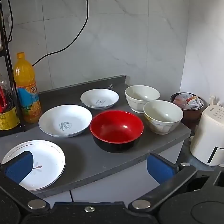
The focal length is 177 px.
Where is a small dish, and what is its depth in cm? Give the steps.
Location: (99, 98)
Edges: (80, 99), (118, 99)
Size in pixels = 118 − 80 = 38 px
Real size ≈ 18.0 cm
Depth = focal length × real size ÷ size in pixels = 177 × 18.0 ÷ 38 = 83.8 cm
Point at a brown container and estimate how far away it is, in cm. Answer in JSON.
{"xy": [188, 102], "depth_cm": 101.9}
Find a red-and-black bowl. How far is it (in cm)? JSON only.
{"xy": [116, 130], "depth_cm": 61.7}
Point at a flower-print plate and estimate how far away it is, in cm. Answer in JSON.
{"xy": [46, 162], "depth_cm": 52.5}
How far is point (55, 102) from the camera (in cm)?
85.9
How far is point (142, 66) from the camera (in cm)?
103.6
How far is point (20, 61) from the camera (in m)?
0.60
